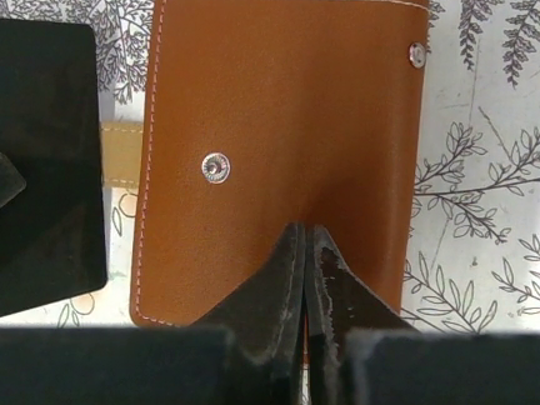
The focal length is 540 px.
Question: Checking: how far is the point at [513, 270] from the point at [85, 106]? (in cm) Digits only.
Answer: 13.6

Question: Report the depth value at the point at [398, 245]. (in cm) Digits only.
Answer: 14.3

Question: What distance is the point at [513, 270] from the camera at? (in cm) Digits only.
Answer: 14.6

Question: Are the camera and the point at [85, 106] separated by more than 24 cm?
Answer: No.

